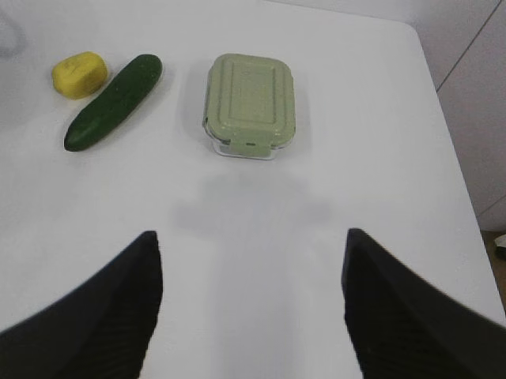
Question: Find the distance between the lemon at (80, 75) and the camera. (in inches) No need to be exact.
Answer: Estimated at 19 inches.

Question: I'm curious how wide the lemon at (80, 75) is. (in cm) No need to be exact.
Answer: Somewhere near 7 centimeters.

